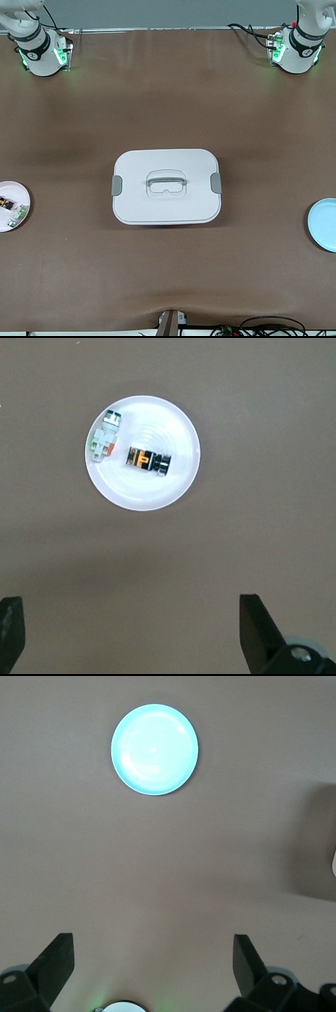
Your fingertips get to the switch at (148, 461) if you move the hand 0.3 cm to the right, 2.4 cm up and 41.1 cm forward.
The remaining forward travel before the fingers are even with the pink plate at (146, 493) is 43.8 cm.
